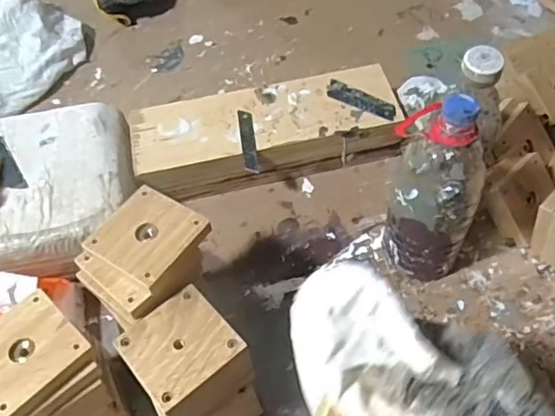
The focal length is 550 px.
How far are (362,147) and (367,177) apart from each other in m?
0.045

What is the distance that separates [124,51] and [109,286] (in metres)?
0.528

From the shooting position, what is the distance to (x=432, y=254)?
592 mm

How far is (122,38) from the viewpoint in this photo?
0.908 m

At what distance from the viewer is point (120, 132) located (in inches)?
26.96

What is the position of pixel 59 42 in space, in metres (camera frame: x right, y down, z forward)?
(-0.337, -0.257, 0.873)

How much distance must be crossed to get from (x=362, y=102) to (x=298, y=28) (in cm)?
26.7

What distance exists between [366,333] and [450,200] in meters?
0.243

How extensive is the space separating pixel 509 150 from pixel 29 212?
0.564 meters

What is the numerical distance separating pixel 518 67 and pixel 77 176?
0.611 metres

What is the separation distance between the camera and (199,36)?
90.5 centimetres

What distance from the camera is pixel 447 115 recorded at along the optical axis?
472 mm

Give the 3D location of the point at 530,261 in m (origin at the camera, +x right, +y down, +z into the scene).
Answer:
(0.301, 0.063, 0.639)

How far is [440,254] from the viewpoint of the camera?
589 mm

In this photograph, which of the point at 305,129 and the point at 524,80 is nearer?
the point at 305,129

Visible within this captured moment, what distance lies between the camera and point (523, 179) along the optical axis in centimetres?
64.6

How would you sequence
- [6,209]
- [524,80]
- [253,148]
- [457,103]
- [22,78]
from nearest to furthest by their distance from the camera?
[457,103] → [6,209] → [253,148] → [524,80] → [22,78]

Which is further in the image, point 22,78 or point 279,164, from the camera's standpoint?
point 22,78

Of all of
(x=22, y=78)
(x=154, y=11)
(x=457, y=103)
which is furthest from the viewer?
(x=154, y=11)

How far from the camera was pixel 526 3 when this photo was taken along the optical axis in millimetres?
922

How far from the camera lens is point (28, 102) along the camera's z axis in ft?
2.731

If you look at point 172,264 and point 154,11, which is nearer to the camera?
point 172,264

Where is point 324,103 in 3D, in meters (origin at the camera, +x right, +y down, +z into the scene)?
(0.061, -0.136, 0.712)
